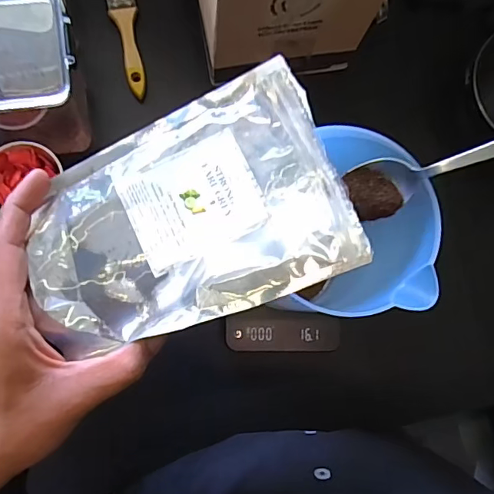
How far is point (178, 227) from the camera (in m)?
0.251
